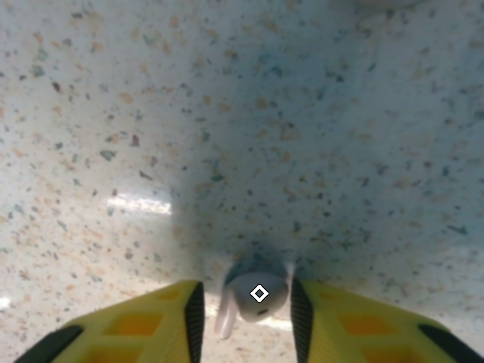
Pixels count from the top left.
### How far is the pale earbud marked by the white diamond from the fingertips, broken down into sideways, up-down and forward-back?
Right 4 millimeters / up 5 millimeters / back 5 millimeters.

